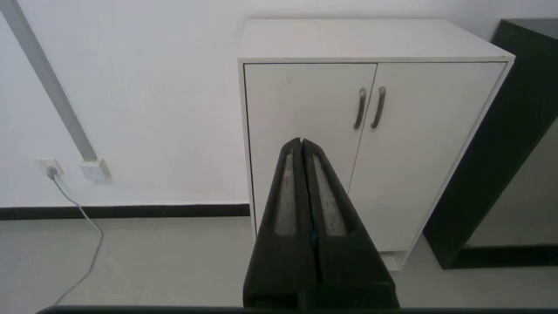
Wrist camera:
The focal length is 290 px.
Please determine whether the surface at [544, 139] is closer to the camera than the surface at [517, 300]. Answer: yes
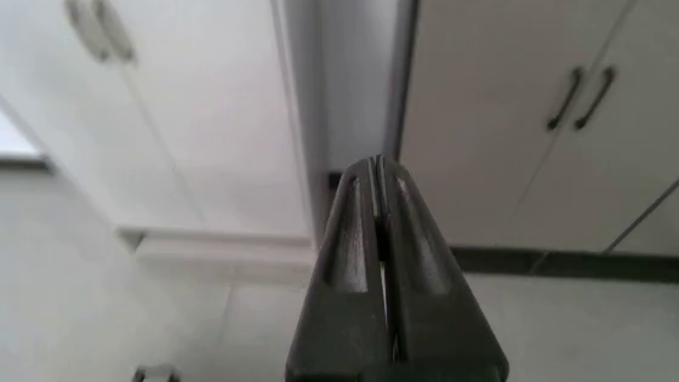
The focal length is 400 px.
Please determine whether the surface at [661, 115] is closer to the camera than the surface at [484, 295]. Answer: yes
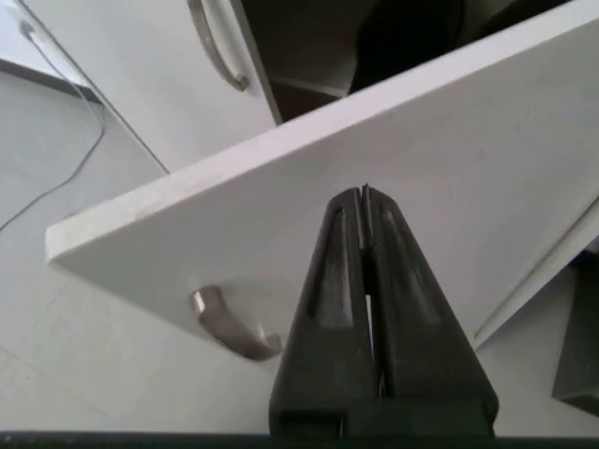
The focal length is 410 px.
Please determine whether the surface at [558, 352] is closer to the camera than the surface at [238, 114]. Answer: no
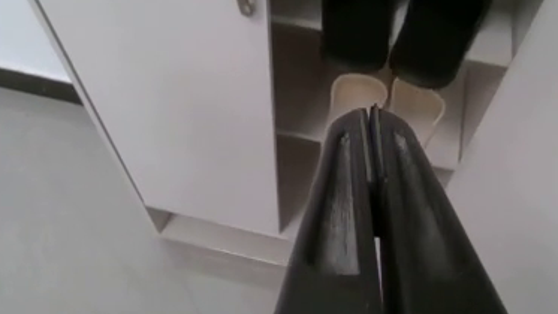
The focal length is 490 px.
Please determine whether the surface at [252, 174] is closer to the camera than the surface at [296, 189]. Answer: yes
